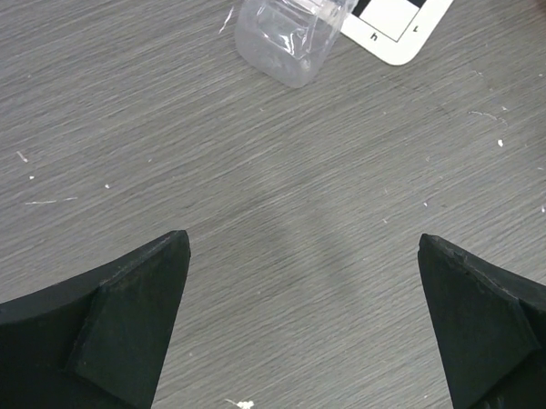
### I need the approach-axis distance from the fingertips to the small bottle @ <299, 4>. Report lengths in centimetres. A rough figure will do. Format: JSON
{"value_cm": 18}

